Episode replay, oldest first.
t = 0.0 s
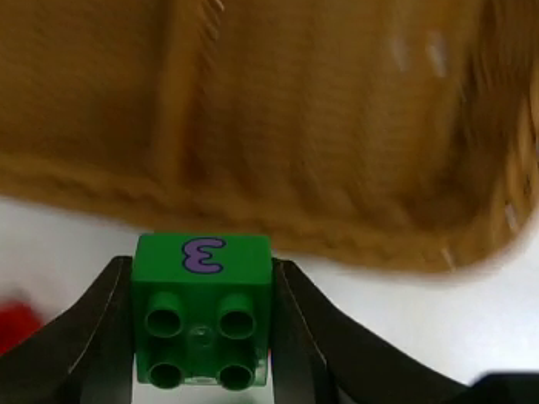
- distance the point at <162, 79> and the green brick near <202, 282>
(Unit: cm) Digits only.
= 15.8
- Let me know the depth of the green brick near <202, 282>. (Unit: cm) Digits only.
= 12.7
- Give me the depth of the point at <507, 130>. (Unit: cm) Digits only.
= 21.3
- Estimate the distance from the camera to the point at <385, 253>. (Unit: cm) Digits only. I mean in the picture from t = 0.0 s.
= 21.4
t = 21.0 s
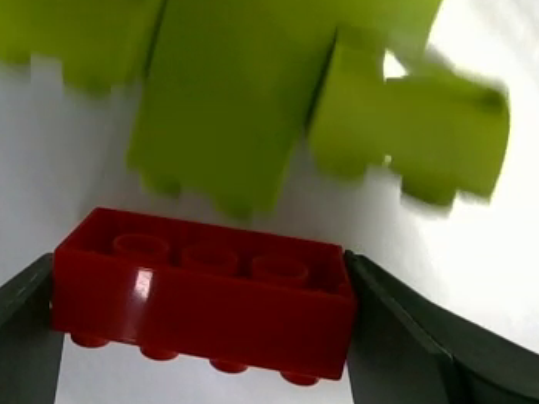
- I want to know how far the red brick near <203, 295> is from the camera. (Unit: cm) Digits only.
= 12.1
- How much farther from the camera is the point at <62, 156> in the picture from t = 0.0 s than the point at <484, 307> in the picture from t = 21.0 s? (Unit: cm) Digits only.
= 11.3
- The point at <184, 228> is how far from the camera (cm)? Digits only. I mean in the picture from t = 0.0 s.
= 21.8
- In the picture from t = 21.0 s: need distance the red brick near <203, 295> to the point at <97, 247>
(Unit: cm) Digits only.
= 2.8
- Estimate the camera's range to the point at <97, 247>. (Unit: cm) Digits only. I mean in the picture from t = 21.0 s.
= 13.2
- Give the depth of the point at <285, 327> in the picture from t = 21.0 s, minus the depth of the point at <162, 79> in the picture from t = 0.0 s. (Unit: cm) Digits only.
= -14.1
